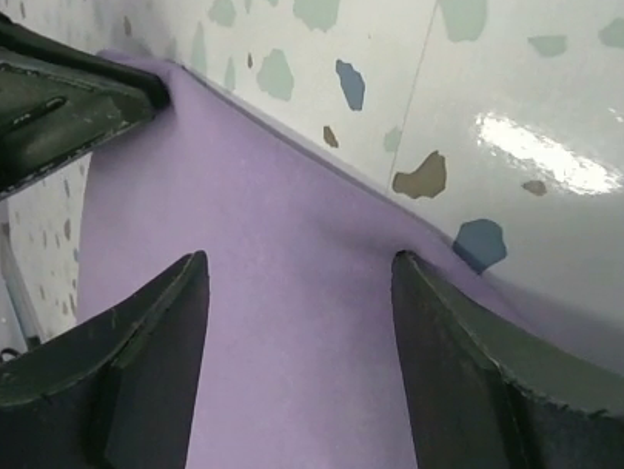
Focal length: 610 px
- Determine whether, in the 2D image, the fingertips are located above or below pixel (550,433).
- Above
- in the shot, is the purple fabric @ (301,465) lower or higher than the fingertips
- Lower
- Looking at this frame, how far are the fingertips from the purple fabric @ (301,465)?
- About 2.9 inches
